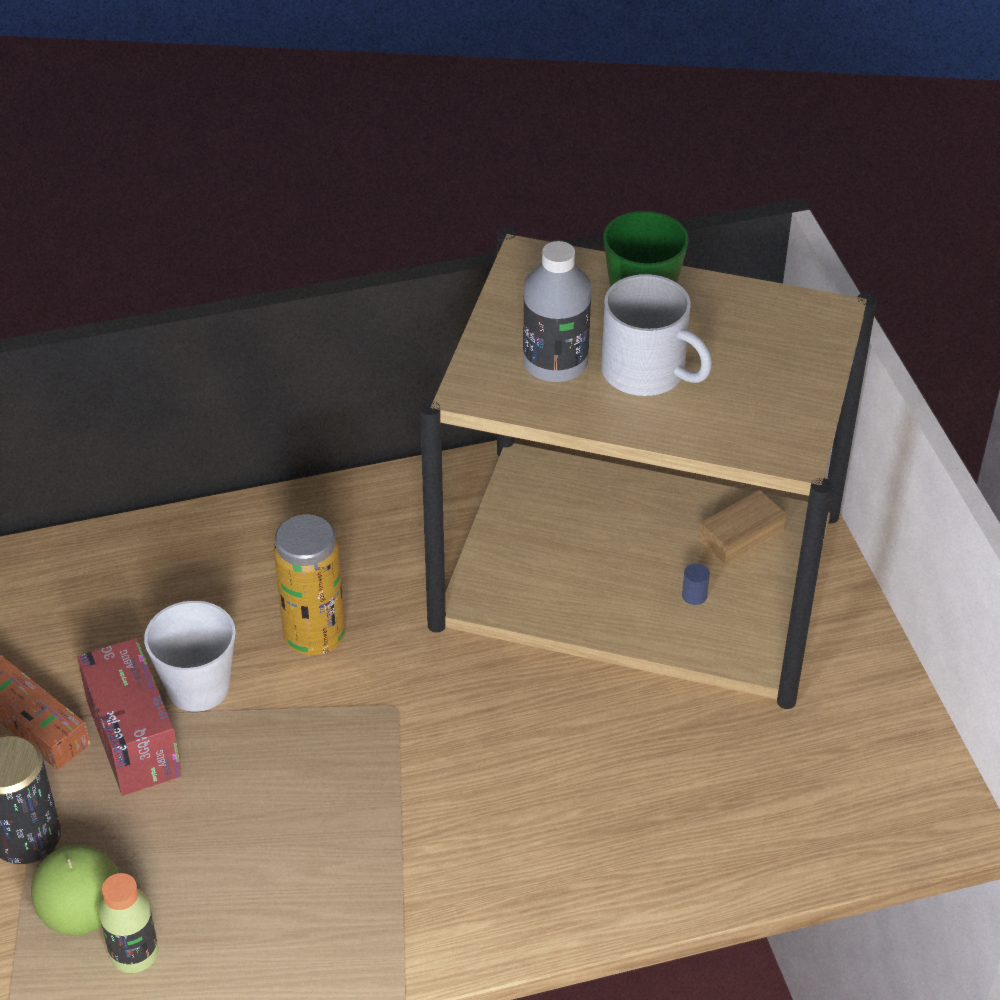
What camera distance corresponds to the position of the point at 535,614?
2.187 m

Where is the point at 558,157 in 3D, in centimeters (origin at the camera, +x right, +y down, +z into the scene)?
(11.7, -68.3, 417.6)

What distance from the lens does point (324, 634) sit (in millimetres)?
2143

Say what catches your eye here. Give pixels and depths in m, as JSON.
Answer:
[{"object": "cylinder", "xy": [695, 584], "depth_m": 2.173}, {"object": "block", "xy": [742, 526], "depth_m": 2.236}]

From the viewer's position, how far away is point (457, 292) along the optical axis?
2.226 m

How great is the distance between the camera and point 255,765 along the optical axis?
6.788 ft

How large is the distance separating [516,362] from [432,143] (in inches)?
89.55

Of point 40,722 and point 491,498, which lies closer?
point 40,722

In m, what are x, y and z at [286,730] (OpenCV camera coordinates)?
(-0.214, 0.231, 2.099)

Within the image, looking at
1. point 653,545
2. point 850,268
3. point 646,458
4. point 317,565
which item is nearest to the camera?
point 646,458

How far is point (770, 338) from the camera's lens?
80.24 inches

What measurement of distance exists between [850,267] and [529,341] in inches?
82.17

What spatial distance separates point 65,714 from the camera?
2065 mm

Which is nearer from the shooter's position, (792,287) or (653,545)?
(792,287)

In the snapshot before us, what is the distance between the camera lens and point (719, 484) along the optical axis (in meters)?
2.318

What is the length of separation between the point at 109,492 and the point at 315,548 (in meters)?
0.341

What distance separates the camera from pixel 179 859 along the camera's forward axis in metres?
1.993

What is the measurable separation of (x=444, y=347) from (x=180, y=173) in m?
2.003
